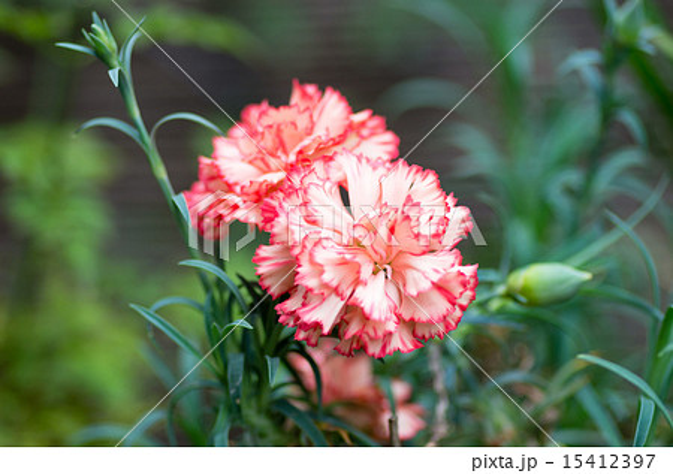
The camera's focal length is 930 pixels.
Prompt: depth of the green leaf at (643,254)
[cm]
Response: 26.9

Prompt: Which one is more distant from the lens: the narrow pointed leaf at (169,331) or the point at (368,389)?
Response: point at (368,389)

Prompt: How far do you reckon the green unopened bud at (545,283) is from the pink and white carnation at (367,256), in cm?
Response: 6.1

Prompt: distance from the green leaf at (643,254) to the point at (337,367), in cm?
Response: 9.9

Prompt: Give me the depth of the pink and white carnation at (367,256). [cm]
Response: 22.6

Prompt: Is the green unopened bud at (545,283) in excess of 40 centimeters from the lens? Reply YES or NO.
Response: NO

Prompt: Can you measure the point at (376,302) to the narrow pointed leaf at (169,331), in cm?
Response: 6.2

